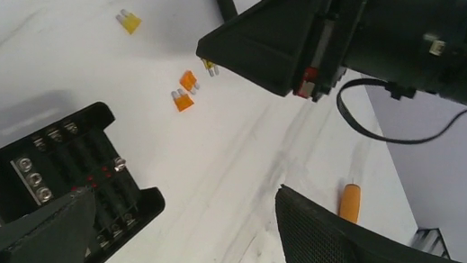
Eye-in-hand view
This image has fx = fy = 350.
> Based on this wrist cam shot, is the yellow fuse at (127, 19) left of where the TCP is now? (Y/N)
Y
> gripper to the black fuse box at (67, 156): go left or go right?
left
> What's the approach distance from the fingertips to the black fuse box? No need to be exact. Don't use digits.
five centimetres
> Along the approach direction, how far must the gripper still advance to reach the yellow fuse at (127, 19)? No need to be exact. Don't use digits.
twenty centimetres
